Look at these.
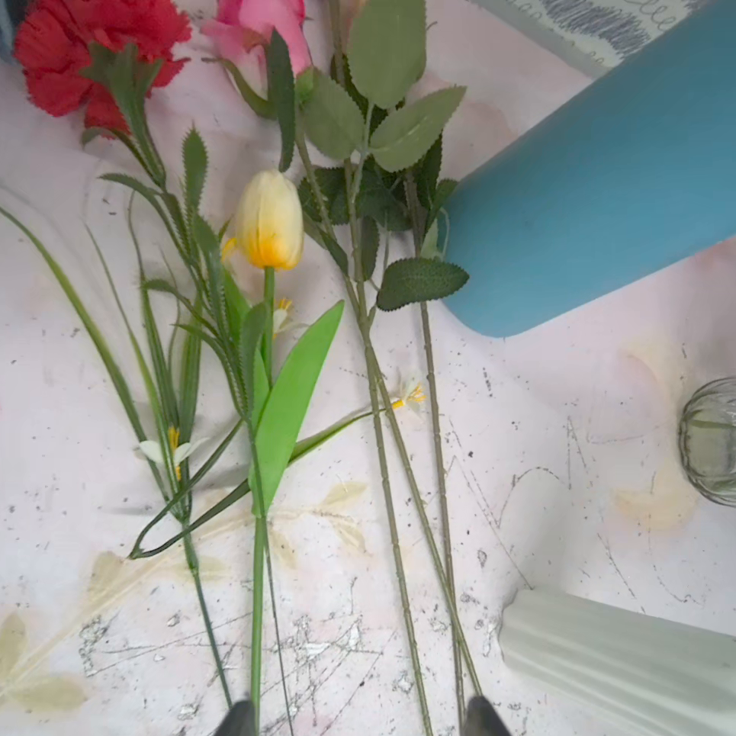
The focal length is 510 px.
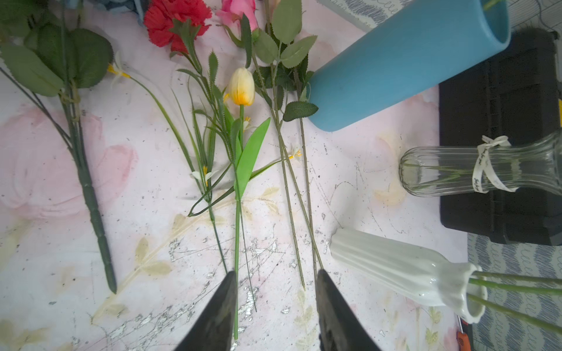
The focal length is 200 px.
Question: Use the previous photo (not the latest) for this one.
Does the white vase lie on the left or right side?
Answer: right

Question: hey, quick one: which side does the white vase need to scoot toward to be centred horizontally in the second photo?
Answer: left

